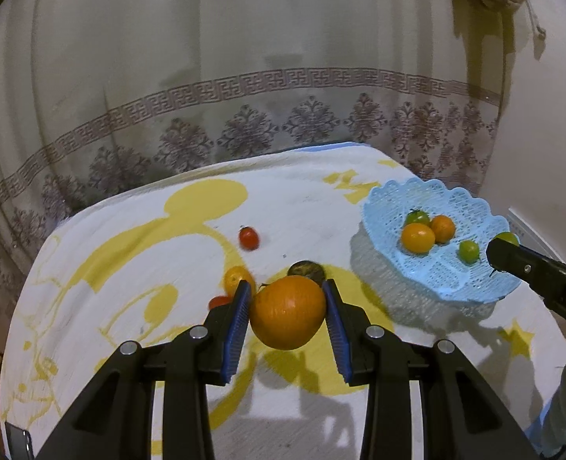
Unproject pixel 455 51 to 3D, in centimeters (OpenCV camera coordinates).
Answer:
(57.2, -58.8, 46.8)

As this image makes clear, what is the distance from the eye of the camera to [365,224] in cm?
23.1

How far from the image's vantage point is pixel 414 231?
255mm

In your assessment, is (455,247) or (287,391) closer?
(287,391)

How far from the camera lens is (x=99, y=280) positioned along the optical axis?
0.264 metres

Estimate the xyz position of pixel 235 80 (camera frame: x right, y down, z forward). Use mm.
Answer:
(-99, -308, 421)

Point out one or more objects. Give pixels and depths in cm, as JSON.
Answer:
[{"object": "large orange tomato", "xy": [287, 311], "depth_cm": 9.7}, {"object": "basket", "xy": [465, 279], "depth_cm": 22.6}, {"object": "patterned curtain", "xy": [250, 123], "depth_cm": 49.8}]

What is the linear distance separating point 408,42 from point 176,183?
0.612 metres

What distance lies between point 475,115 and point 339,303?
101.2cm

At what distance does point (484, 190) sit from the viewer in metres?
0.763

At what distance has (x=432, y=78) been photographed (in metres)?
0.438

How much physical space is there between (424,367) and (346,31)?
61.6cm

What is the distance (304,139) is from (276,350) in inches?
19.91

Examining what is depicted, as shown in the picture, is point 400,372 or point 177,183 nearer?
point 400,372

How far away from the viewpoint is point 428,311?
20.8 centimetres

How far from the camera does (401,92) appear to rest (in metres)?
0.449

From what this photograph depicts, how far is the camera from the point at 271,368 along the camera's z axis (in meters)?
0.194
